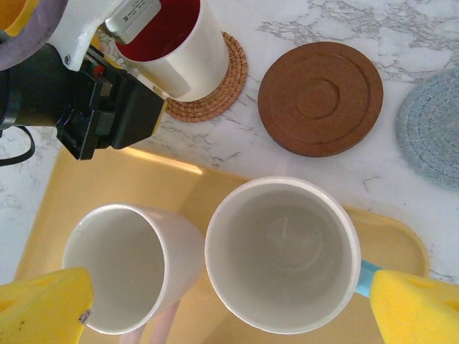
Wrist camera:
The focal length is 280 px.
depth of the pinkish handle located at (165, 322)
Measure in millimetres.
Around 219 mm
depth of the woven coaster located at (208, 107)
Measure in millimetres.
Around 292 mm
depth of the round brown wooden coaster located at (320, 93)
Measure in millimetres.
Around 259 mm
